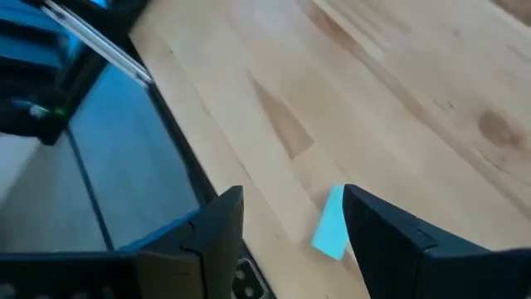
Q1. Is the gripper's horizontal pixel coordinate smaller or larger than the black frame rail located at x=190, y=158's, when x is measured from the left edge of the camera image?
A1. Larger.

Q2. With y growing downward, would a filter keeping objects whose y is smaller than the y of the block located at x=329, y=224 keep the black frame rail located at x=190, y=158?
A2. Yes.

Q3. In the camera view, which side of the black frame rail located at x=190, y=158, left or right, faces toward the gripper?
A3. Right.

